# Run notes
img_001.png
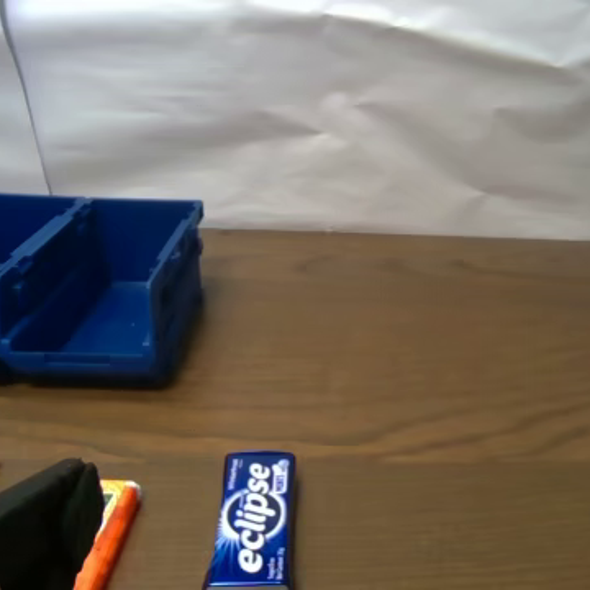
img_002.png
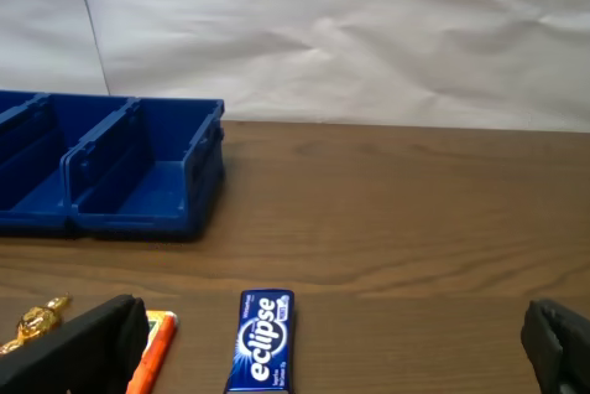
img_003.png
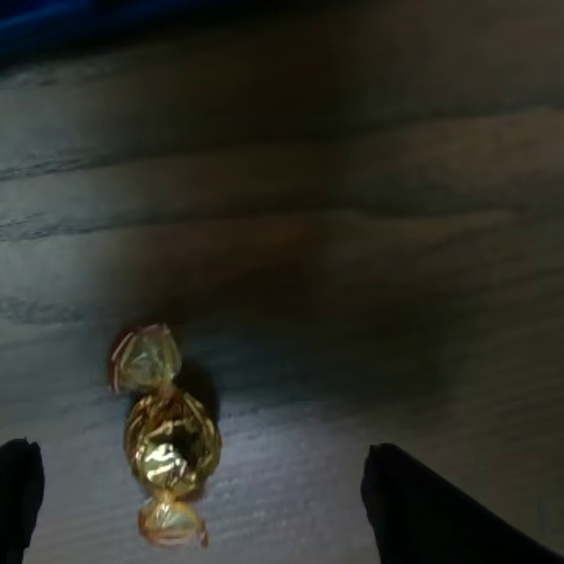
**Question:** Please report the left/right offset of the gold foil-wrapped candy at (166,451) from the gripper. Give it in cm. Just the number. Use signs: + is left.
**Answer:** 1.0

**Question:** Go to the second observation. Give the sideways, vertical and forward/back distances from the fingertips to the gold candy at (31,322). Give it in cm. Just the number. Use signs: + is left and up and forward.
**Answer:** 21.1, -14.3, 11.5

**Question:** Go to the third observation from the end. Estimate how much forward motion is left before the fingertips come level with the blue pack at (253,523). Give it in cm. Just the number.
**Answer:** 10.2

